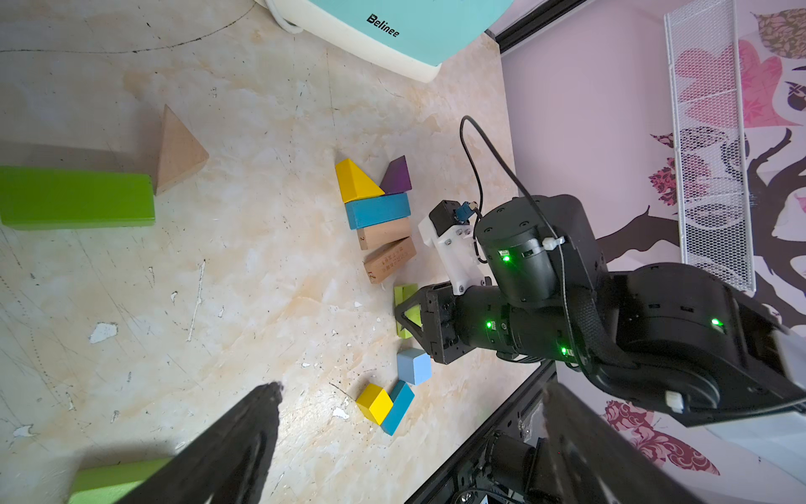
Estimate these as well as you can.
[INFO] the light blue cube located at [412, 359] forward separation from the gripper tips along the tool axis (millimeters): 179
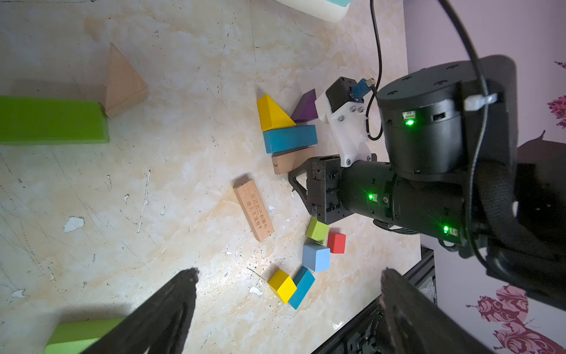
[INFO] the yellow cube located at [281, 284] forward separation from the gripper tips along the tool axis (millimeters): 109
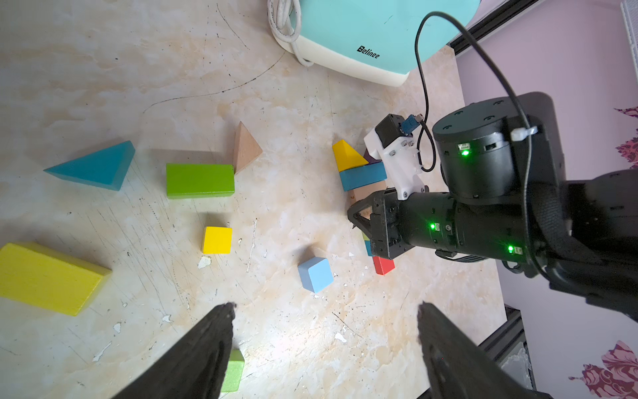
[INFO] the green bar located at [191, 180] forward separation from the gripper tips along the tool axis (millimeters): 135
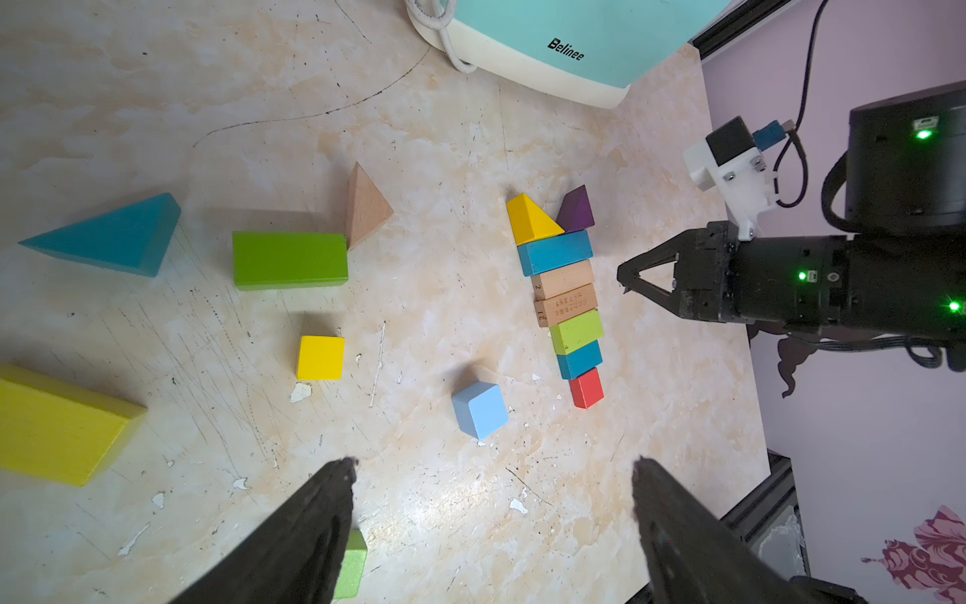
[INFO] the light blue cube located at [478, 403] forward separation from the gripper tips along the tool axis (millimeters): 130
